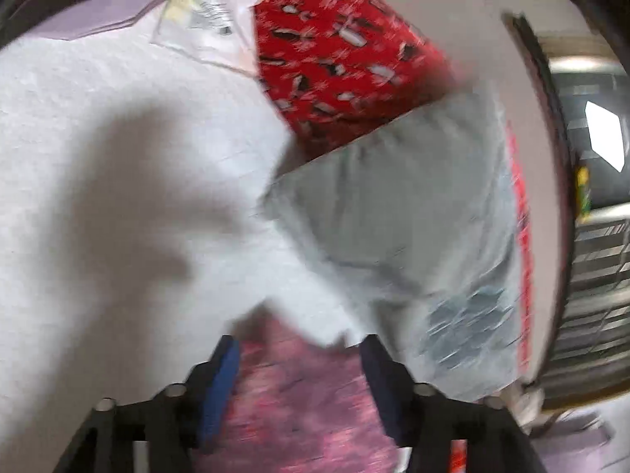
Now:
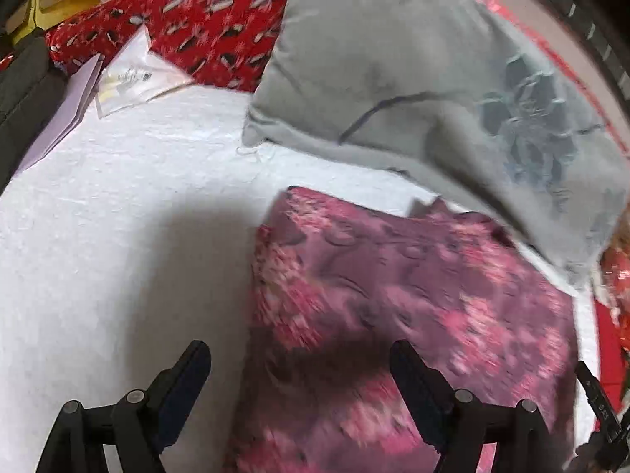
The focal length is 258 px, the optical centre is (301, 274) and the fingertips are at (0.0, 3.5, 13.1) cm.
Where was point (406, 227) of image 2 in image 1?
[329, 370]
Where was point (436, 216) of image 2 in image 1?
[349, 367]
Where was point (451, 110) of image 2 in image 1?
[417, 304]
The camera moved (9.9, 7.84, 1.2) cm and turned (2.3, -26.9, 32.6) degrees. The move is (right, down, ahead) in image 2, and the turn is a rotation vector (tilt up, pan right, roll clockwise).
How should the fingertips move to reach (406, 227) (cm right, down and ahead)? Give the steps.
Same point in image 1: (329, 370)
Lens distortion: small
Corrected for the turn = (329, 370) rotated by (-2.3, 26.9, -32.6) degrees = (533, 328)
Shift in x = 533 − 406 = 127 px
Pixels from centre = 533 − 301 = 232 px
Depth = (focal length × move right − pixels from centre × move ahead) / shift = (258 × 9.9 − 232 × 1.2) / 127 = (2554.2 − 278.4) / 127 = 2275.8 / 127 = 17.9 cm
Right of the camera ≈ 7.8 cm
Down from the camera ≈ -3.5 cm
Offset = (right, down, depth) − fingertips = (7.8, -3.5, 17.9) − (0.0, 3.5, 13.1) = (7.8, -7.0, 4.8) cm
Between the fingers? no
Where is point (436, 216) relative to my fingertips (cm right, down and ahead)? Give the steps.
Same point in image 1: (349, 367)
Lens distortion: noticeable, but triangulation still works here
Corrected for the turn = (349, 367) rotated by (-2.3, 26.9, -32.6) degrees = (560, 313)
Shift in x = 560 − 436 = 124 px
Pixels from centre = 560 − 301 = 259 px
Depth = (focal length × move right − pixels from centre × move ahead) / shift = (258 × 9.9 − 259 × 1.2) / 124 = (2554.2 − 310.8) / 124 = 2243.4 / 124 = 18.1 cm
Right of the camera ≈ 10.7 cm
Down from the camera ≈ -4.6 cm
Offset = (right, down, depth) − fingertips = (10.7, -4.6, 18.1) − (0.0, 3.5, 13.1) = (10.7, -8.1, 5.0) cm
Between the fingers? no
